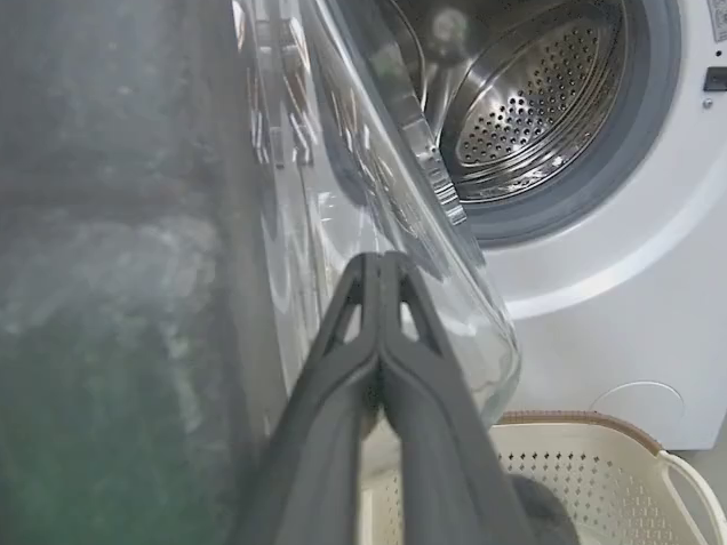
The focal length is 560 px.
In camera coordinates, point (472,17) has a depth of 79 centimeters.
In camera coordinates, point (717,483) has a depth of 67 centimeters.
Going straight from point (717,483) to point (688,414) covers 11 centimeters.
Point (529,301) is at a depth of 59 centimeters.
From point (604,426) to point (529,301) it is 15 centimeters.
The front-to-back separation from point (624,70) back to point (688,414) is 17 centimeters.
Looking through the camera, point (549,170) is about 57 centimeters away.
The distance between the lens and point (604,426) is 57 centimeters.
